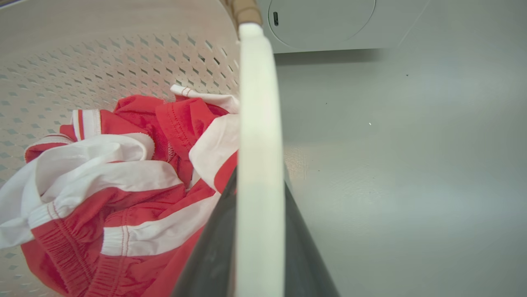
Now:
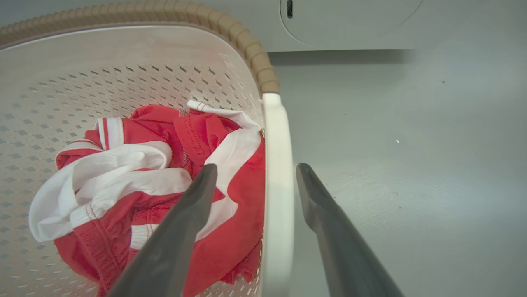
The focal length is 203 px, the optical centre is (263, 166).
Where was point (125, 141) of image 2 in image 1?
[102, 133]
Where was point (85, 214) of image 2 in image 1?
[46, 213]
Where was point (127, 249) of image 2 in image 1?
[99, 256]
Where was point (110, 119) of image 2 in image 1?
[87, 111]
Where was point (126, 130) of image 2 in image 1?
[104, 122]
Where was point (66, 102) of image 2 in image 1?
[40, 95]
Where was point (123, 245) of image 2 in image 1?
[96, 252]
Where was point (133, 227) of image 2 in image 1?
[106, 229]
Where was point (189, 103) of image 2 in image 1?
[173, 88]
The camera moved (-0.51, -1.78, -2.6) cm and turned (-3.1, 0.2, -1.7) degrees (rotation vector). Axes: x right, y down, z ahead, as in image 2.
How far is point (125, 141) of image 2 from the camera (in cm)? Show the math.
In image 1: (102, 133)
Lens distortion: small
Without the rotation = (102, 133) rotated by (3.1, -0.2, 1.7) degrees = (100, 117)
Parallax in x = 100 − 125 = -25 px
Pixels from centre = 100 − 263 = -163 px
Depth = (focal length × move right − pixels from centre × move ahead) / parallax = (203 × (-0.51) − (-163) × (-2.6)) / (-25) = (-103.53 − 423.8) / (-25) = -527.33 / (-25) = 21.1 cm
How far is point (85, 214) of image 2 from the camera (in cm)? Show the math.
In image 1: (46, 213)
Lens distortion: too large to triangulate
Depth ≈ 15.3 cm
